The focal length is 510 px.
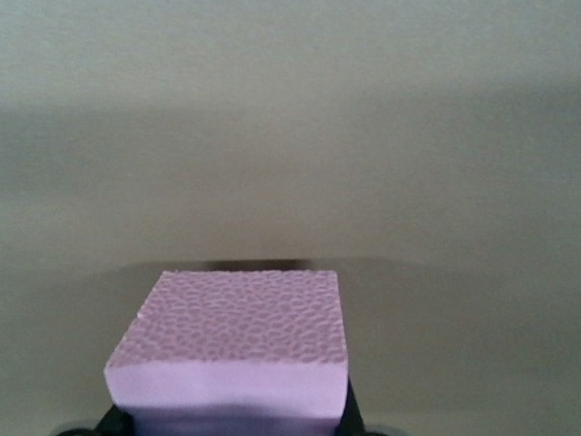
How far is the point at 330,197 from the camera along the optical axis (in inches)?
7.18

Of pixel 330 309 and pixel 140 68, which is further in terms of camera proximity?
pixel 140 68

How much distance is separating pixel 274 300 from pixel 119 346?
44 mm

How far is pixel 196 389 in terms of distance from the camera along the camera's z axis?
11.8 cm

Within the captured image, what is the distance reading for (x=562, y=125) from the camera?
175 millimetres

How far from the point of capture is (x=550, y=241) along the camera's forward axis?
0.190 m

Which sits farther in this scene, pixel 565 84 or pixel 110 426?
pixel 565 84

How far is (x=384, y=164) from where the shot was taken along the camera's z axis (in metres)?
0.179

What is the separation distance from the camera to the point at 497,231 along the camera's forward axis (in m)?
0.188

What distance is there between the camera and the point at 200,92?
16.9 centimetres

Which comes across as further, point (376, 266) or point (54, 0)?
point (376, 266)

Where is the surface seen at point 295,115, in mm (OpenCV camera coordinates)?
(1, -34, 172)

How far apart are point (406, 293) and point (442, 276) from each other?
0.60 inches

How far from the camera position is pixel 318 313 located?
0.453 feet

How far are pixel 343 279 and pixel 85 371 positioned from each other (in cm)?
11.4

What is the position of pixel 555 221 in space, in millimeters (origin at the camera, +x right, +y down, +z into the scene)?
(96, 1, 187)

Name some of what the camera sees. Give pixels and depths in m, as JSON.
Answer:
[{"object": "pink cube", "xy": [230, 407], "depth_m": 0.119}]
